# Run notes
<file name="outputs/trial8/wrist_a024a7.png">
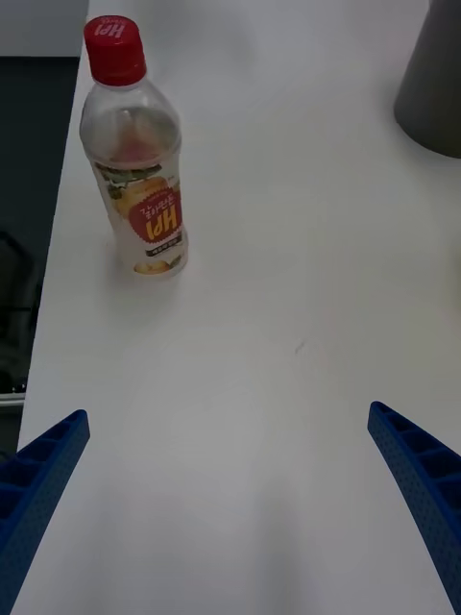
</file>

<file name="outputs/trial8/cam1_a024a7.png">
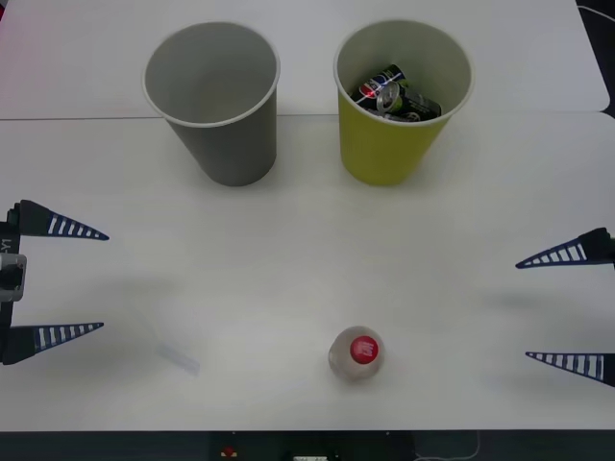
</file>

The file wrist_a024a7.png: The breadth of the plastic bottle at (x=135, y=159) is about 6 cm.
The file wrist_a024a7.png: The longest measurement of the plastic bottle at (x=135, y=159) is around 20 cm.
